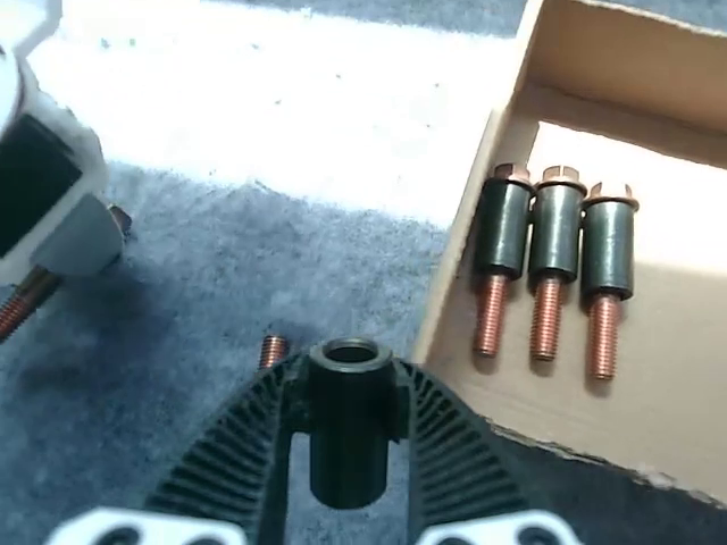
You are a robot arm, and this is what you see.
the cardboard box near (682,341) to the black sleeve near (344,442) straight line = 14.7 cm
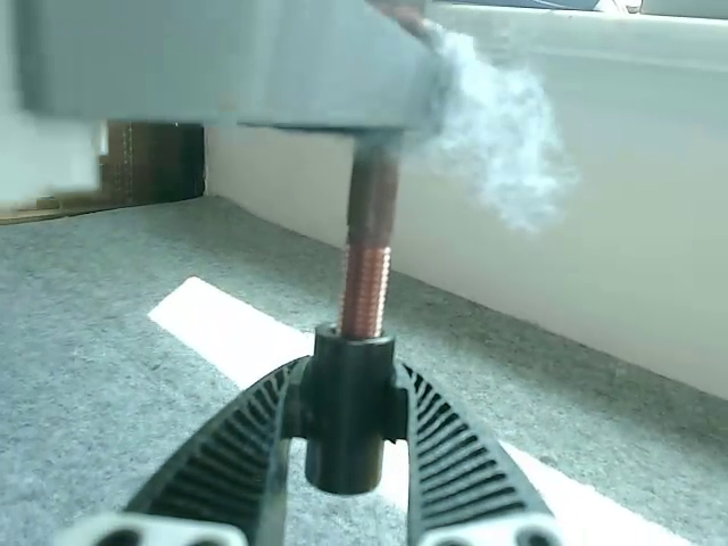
pixel (241,193) to the black cylindrical sleeve near (344,415) straight line = 65.9 cm
